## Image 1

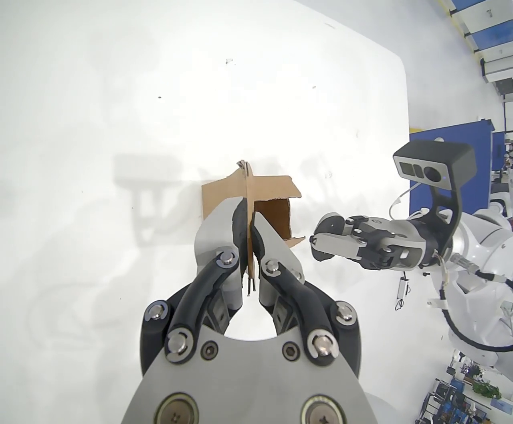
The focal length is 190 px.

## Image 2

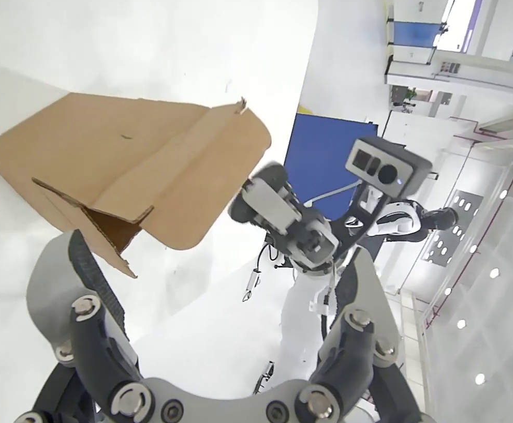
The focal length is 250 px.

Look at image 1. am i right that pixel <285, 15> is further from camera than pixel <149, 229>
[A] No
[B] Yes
B

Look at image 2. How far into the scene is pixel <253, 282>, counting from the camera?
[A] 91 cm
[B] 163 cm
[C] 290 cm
C

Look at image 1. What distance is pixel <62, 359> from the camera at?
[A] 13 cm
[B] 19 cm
B

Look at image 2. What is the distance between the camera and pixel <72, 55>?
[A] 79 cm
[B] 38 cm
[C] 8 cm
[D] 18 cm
D

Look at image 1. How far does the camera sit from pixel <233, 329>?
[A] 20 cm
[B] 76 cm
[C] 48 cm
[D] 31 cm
D

